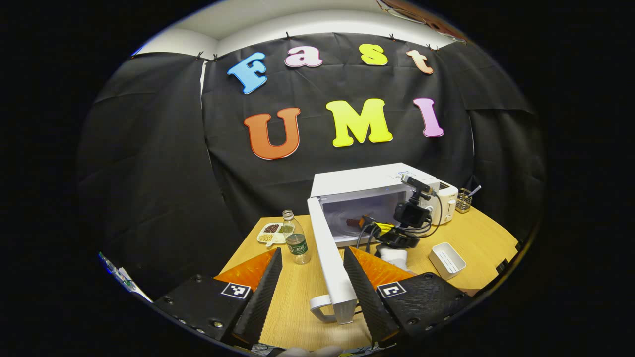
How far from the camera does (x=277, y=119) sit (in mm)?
733

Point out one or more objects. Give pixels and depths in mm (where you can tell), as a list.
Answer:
- water bottle (297, 243)
- white microwave (367, 186): 425 mm
- white divided plate (273, 230): 616 mm
- small white box (446, 259)
- utensil holder (464, 201)

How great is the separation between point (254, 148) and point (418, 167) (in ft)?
3.038

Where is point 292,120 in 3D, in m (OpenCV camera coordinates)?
(-0.119, -0.348, 0.739)

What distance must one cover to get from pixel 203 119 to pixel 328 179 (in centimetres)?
81.4

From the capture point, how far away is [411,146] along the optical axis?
2.491ft

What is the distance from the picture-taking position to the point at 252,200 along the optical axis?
0.813 meters

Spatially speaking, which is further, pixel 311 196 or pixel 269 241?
pixel 269 241

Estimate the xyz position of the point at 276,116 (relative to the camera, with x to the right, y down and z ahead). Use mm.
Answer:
(-204, -372, 730)

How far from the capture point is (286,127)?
0.745 m

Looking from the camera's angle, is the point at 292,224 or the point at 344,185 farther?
the point at 344,185

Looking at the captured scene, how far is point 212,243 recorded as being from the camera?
2.196 feet

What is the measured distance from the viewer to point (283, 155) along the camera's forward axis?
2.525 ft

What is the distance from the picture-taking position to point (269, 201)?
0.802 m

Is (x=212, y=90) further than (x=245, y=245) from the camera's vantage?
Yes

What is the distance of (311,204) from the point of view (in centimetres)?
37.4

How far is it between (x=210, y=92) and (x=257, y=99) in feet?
1.139

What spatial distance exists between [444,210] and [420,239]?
5.95 inches
